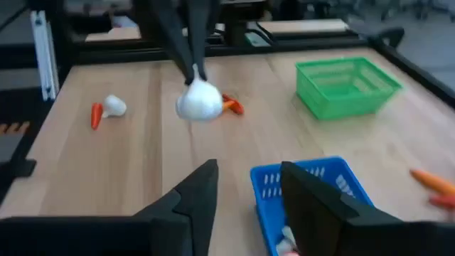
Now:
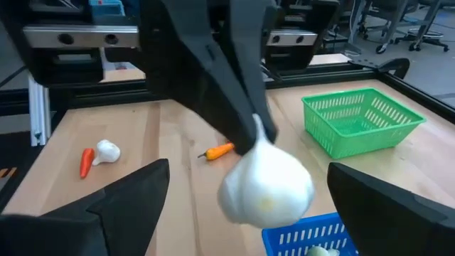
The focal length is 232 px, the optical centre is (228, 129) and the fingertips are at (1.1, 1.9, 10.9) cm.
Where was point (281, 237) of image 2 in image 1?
[266, 177]
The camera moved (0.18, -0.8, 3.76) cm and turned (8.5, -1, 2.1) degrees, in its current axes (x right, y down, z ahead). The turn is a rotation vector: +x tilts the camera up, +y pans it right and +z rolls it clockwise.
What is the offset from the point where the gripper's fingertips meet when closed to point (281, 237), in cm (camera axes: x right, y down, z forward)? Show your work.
In image 1: (266, 177)
Lens distortion: small
With the camera's turn undone = (266, 177) rotated by (-8.5, 1, -2.1) degrees = (274, 213)
Disparity in y = 213 - 237 = -24 px
Pixels from centre = 213 - 129 = 84 px
Depth = (focal length * move down - pixels from centre * move ahead) / disparity = (232 * (-0.8) - 84 * 3.76) / (-24) = (-185.6 - 315.84) / (-24) = -501.44 / (-24) = 20.9 cm
Right of the camera = (x - centre x) * depth / focal length = (281 - 228) * 20.9 / 232 = 4.8 cm
Down from the camera = (y - centre y) * depth / focal length = (237 - 129) * 20.9 / 232 = 9.7 cm
Offset = (right, down, depth) - fingertips = (4.8, 9.7, 20.9) - (1.1, 1.9, 10.9) = (3.7, 7.8, 10.0) cm
Between the fingers? no
